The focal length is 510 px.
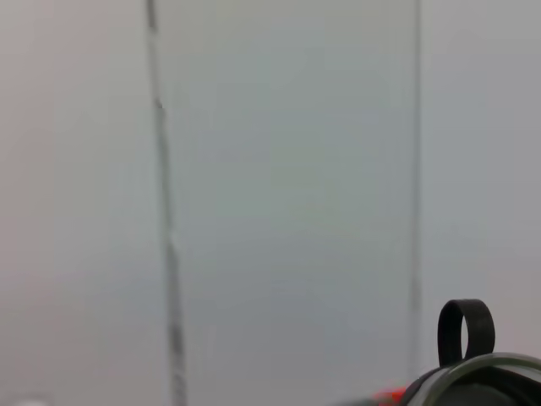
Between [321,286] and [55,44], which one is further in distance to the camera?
[321,286]

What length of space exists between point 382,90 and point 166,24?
11.76 inches

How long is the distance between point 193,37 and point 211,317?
0.375 metres

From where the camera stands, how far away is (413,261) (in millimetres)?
756

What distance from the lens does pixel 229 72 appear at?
67.1 centimetres

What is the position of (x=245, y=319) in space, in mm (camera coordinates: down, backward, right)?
(161, -722, -43)

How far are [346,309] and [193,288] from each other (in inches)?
8.79

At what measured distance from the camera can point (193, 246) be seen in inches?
27.32

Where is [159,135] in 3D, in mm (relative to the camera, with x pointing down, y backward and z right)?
(-90, -667, -151)

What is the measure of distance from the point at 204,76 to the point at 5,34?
0.239m

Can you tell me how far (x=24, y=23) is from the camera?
2.046 feet

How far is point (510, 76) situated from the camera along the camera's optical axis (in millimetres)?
579

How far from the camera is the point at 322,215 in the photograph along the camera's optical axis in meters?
0.720

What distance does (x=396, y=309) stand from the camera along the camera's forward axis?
2.512 ft

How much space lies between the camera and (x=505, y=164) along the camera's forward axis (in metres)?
0.583

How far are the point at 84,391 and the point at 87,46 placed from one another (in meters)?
0.451

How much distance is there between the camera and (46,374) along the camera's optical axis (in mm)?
683

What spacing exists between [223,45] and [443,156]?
325 millimetres

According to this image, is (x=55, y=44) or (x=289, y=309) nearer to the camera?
(x=55, y=44)

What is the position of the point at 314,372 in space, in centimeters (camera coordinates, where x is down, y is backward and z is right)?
(24.6, -75.5, 5.7)

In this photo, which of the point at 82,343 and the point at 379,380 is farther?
the point at 379,380
